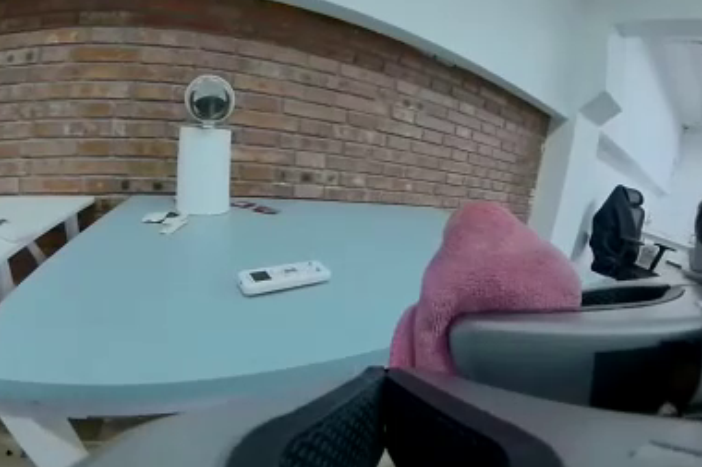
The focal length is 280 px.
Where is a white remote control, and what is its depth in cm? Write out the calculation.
Location: (283, 279)
Opposite edges: (238, 284), (330, 271)
Span in pixels = sqrt((330 - 238)^2 + (284 - 271)^2) = 93 px
Actual span: about 13.1 cm
Depth = focal length * actual span / span in pixels = 280 * 13.1 / 93 = 39.4 cm
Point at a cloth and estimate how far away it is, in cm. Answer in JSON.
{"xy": [481, 290], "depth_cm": 10.4}
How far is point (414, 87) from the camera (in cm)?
108.4
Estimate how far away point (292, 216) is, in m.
0.74
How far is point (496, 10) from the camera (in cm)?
101.1
